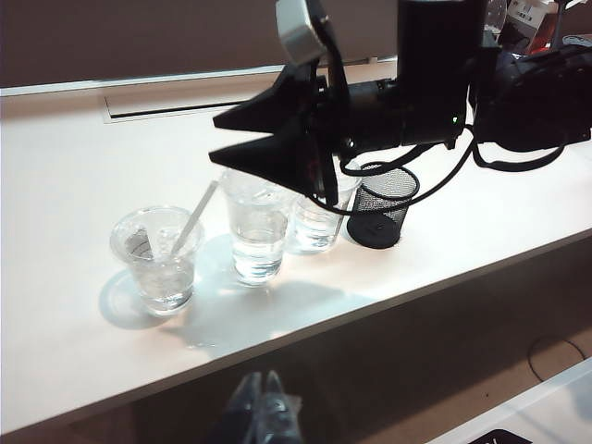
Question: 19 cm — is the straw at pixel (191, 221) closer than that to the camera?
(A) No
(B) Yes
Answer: A

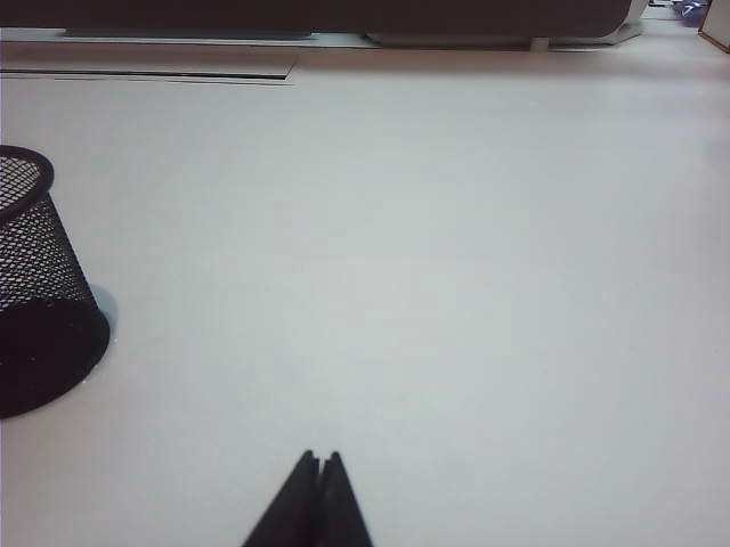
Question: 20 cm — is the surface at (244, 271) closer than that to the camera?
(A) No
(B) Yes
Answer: A

